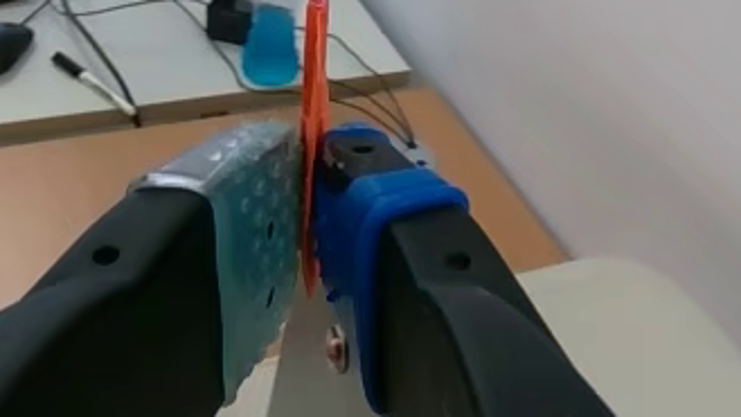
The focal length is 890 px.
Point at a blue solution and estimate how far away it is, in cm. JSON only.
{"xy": [269, 61], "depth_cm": 104.0}
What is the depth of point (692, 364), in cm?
53.5
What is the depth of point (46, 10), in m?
1.085
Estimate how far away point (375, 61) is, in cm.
111.7
